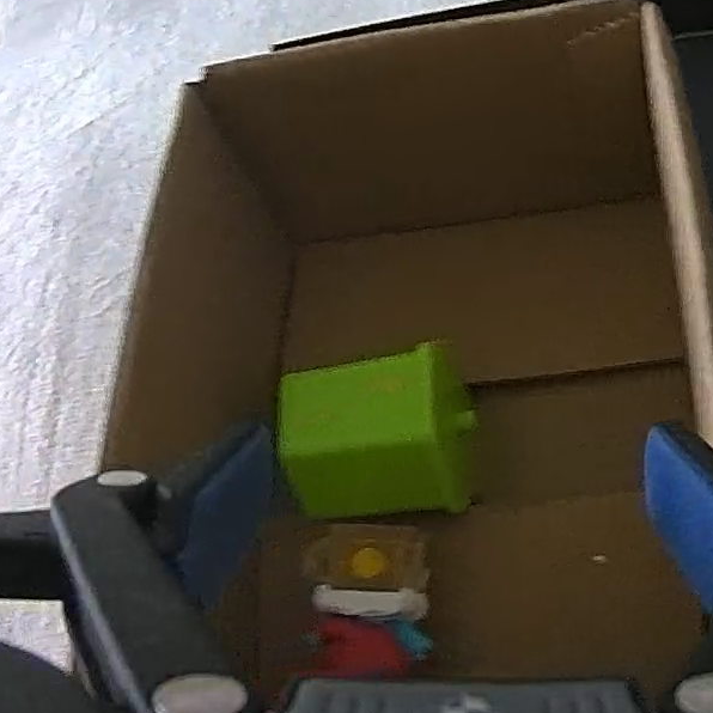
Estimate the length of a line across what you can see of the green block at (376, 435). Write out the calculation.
Actual size ≈ 4.6 cm
Edges: (372, 359), (381, 515)
Apparent size = √((381 − 372)² + (515 − 359)²) = 156 px
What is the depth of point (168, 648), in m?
0.066
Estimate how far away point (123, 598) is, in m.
0.072
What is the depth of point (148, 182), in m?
0.400
